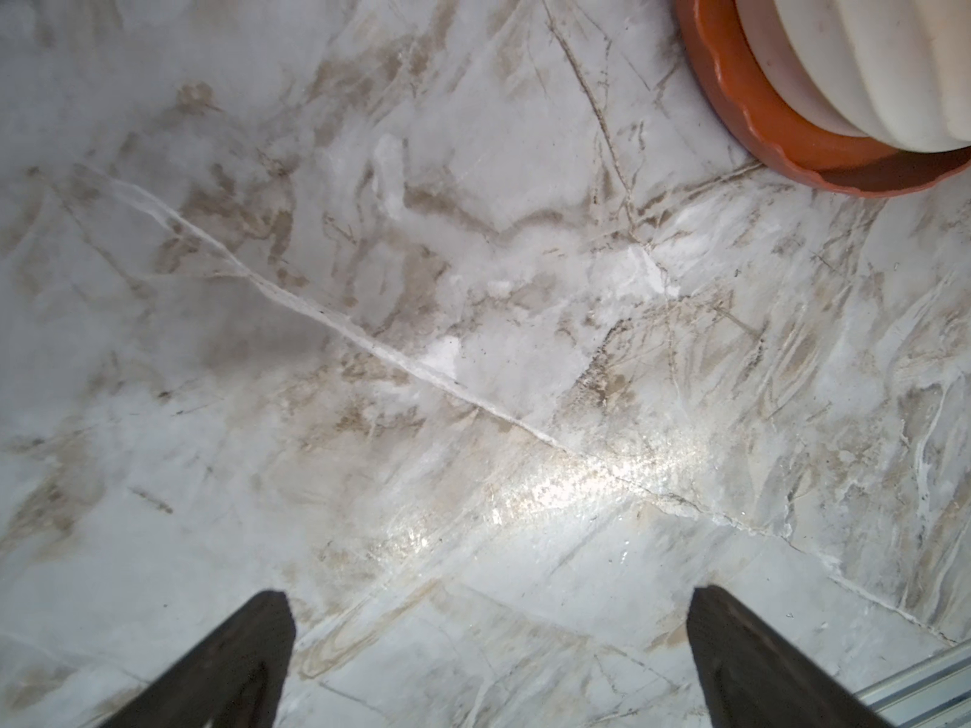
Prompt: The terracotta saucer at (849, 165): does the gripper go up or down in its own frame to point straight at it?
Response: Up

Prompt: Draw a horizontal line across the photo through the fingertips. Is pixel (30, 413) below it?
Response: No

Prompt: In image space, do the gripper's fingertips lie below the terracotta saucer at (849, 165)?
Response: Yes

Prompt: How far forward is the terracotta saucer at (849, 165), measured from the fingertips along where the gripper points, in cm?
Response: 15.6 cm

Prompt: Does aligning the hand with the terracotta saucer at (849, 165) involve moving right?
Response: Yes

